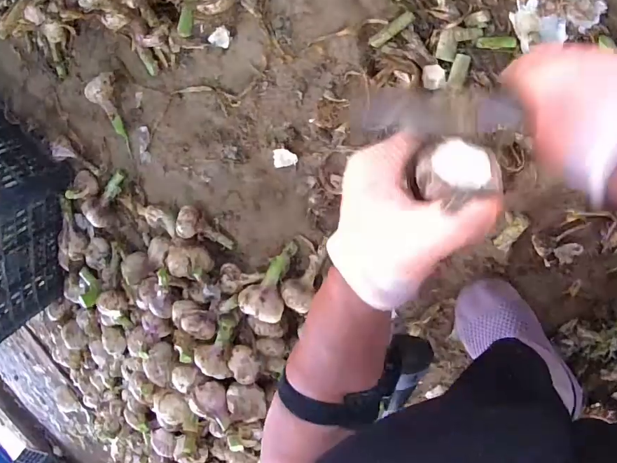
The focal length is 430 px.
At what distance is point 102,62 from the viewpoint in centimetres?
54.7

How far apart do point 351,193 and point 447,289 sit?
0.926ft

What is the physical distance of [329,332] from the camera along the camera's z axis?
10.41 inches

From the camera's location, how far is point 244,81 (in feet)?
1.56

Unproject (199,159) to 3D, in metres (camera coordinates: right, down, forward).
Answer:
(-0.145, -0.088, 0.546)

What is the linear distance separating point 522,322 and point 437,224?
297 mm

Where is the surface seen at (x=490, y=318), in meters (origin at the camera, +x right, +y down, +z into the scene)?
(0.195, 0.101, 0.439)

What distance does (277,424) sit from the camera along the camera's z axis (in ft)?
1.00

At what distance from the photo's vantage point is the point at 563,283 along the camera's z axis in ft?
1.38

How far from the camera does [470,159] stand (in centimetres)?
21.7

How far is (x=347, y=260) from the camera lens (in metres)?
0.24

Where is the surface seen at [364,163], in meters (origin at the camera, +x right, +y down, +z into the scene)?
(0.031, -0.038, 0.240)

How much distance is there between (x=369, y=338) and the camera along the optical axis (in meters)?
0.28

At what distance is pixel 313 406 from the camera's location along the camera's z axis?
287mm
